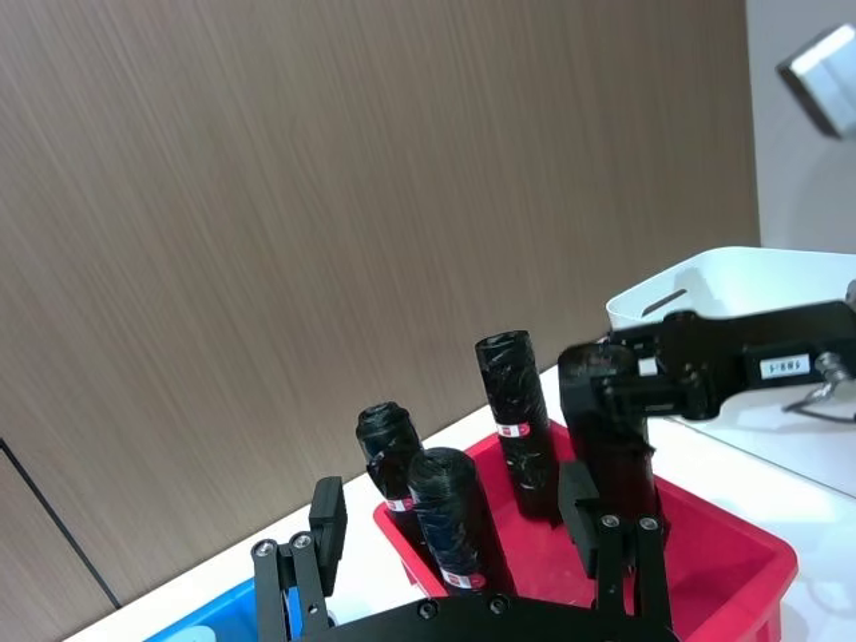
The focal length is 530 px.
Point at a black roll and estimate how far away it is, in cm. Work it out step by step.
Location: (452, 508)
Edges: (425, 536), (490, 514)
Apparent size = sqrt((490 - 425)**2 + (536 - 514)**2) = 69 px
Actual size ~ 4.0 cm
Depth = focal length * actual size / apparent size = 530 * 4.0 / 69 = 30.7 cm
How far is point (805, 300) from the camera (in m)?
0.546
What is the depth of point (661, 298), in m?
0.589
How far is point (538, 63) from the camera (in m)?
0.611
